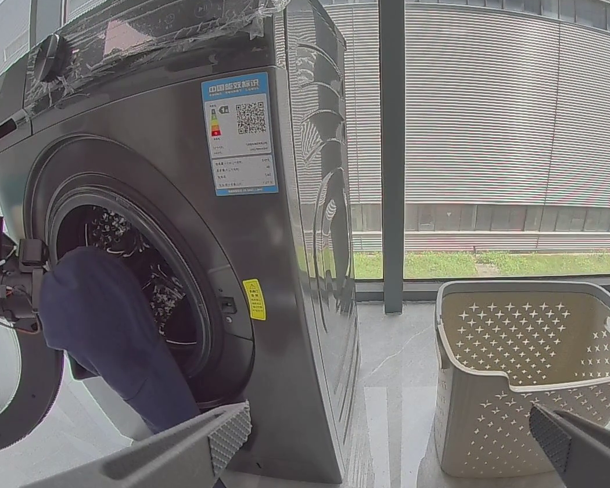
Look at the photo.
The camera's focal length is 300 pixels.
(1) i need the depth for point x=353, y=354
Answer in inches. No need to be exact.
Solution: 26
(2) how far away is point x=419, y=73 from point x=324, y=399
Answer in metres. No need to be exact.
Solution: 0.90
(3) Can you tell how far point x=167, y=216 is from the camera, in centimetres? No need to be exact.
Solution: 34
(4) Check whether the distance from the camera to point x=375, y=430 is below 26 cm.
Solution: No.
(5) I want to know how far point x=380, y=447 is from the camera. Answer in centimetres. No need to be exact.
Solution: 59
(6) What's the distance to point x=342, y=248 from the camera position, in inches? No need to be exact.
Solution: 21
